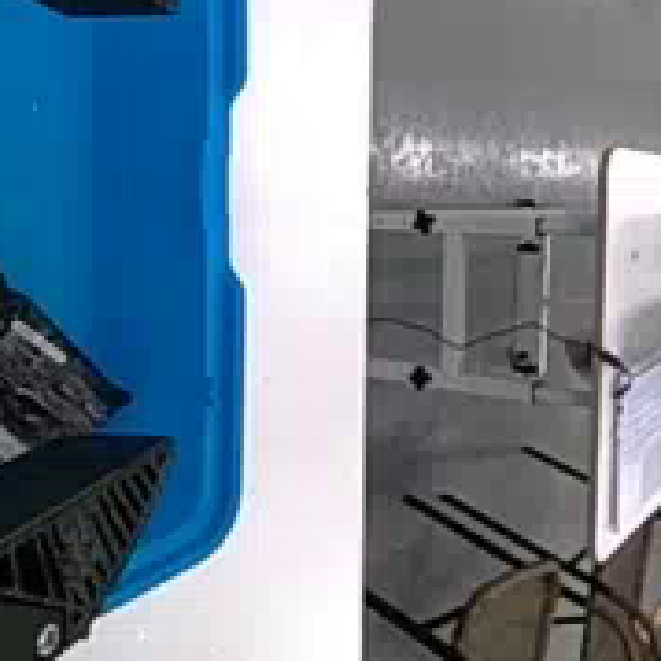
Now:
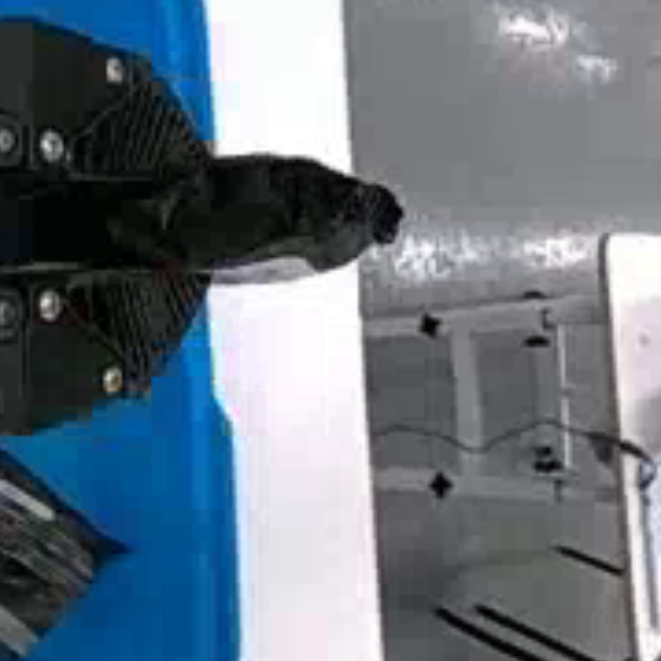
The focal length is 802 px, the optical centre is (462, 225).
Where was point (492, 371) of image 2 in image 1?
[481, 272]
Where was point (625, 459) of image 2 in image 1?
[604, 368]
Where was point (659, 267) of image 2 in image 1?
[657, 186]
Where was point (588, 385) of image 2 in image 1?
[573, 295]
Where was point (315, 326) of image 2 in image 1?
[324, 206]
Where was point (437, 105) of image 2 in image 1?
[448, 1]
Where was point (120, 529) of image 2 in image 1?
[128, 380]
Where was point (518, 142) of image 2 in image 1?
[526, 48]
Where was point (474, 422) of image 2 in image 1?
[459, 320]
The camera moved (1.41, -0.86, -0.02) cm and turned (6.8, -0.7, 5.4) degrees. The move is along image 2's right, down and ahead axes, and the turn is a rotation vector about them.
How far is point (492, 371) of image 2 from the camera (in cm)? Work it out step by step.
In image 1: (481, 272)
Lens distortion: small
With the camera's turn undone = (481, 272) rotated by (-6.8, 0.7, -5.4) degrees = (500, 366)
Shift in x = 500 - 492 = 8 px, too small to triangulate
Depth by eye ≈ 216.3 cm
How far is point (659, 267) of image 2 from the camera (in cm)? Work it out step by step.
In image 1: (657, 186)
Lens distortion: small
With the camera's turn undone = (657, 186) rotated by (-6.8, 0.7, -5.4) degrees = (667, 262)
Shift in x = 667 - 659 = 8 px, too small to triangulate
Depth by eye ≈ 127.6 cm
